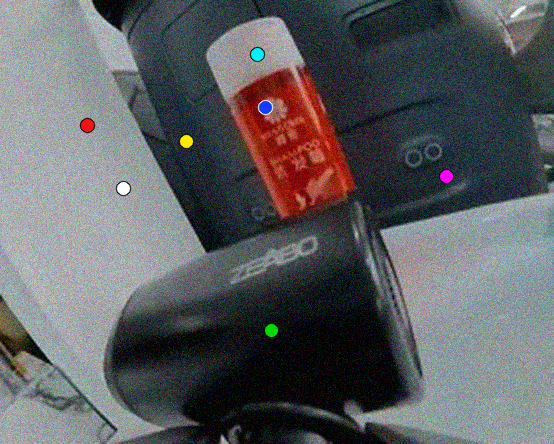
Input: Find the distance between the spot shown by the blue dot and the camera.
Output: 7.1 inches
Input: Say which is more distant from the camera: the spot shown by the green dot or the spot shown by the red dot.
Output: The spot shown by the red dot
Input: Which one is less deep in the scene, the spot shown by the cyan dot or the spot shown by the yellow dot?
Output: The spot shown by the cyan dot
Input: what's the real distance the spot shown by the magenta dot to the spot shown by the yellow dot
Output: 15.0 inches
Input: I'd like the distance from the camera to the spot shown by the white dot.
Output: 14.8 inches
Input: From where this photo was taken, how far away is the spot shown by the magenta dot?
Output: 13.4 inches
